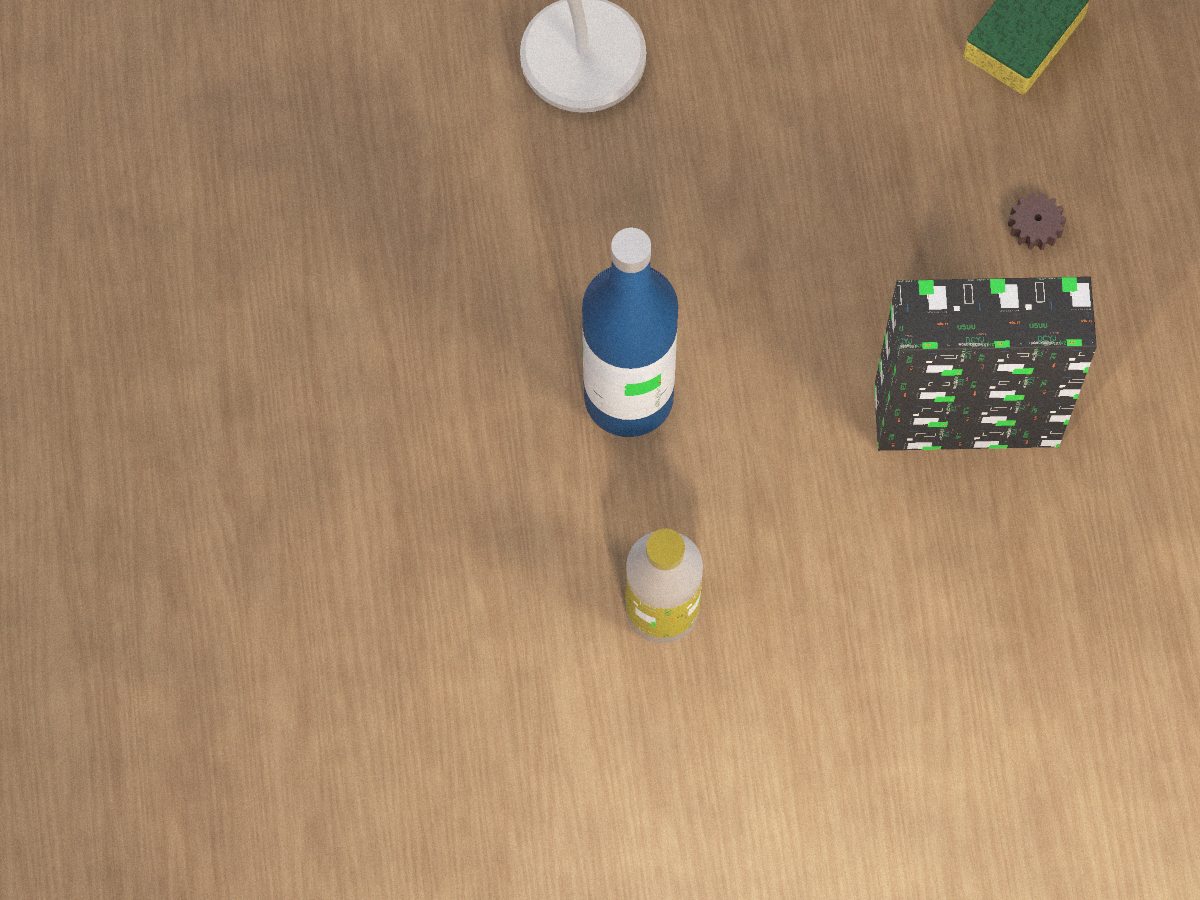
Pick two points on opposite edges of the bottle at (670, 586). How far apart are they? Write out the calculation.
Real size ≈ 5.8 cm
Edge pixels: (626, 586), (700, 586)
Apparent size = 700 − 626 = 74 px
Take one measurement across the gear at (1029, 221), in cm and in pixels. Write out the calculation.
Real size ≈ 4.9 cm
Edge pixels: (1008, 221), (1065, 221)
Apparent size = 1065 − 1008 = 57 px
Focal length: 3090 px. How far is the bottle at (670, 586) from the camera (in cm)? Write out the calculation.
Depth = focal length × real size ÷ apparent size = 3090 × 5.8 ÷ 74 = 242.2 cm
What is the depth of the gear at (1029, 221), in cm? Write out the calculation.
Depth = focal length × real size ÷ apparent size = 3090 × 4.9 ÷ 57 = 265.6 cm
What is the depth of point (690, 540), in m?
2.450
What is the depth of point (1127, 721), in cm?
250.8
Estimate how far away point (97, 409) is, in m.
2.608
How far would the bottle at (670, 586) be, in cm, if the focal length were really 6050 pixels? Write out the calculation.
Depth = focal length × real size ÷ apparent size = 6050 × 5.8 ÷ 74 = 474.2 cm
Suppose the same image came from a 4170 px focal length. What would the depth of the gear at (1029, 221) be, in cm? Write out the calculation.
Depth = focal length × real size ÷ apparent size = 4170 × 4.9 ÷ 57 = 358.5 cm
